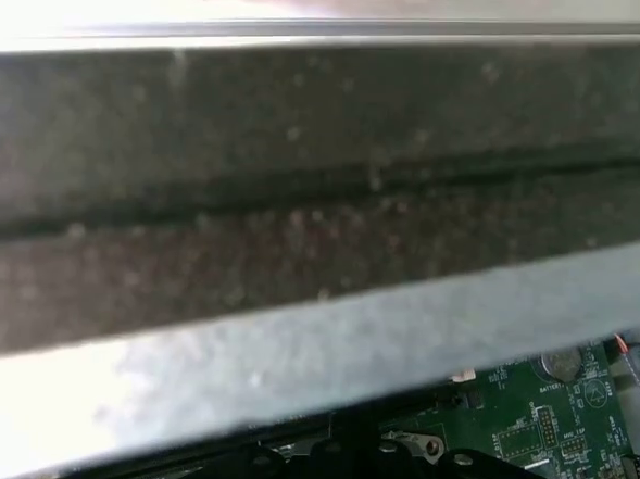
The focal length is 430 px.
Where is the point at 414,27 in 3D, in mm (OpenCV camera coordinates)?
(52, -117, 236)

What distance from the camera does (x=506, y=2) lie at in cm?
25.3

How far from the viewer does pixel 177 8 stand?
0.208m

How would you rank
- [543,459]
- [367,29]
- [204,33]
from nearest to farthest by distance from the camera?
1. [543,459]
2. [204,33]
3. [367,29]

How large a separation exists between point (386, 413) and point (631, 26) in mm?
288

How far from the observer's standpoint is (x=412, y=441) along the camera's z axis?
0.166m

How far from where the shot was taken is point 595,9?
0.267m

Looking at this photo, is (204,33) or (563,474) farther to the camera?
(204,33)

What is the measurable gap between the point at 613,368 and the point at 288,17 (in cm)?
23.8

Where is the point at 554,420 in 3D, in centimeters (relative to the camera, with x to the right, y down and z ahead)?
(10.3, 7.9, 18.4)

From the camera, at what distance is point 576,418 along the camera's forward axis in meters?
0.186

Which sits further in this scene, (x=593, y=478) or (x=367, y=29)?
(x=367, y=29)

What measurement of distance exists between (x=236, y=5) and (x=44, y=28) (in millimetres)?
88

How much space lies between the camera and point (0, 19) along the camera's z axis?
0.192 meters

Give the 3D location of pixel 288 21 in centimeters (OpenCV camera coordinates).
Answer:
(-1.6, -11.2, 22.0)

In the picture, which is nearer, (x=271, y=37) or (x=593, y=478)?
(x=593, y=478)

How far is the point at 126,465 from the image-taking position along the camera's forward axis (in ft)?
0.476

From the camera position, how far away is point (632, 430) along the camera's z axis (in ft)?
0.673

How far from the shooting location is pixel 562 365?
0.183 m

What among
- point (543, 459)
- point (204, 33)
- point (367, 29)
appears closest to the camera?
point (543, 459)

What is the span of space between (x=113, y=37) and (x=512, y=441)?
0.253m

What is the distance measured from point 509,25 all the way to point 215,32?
16.8cm
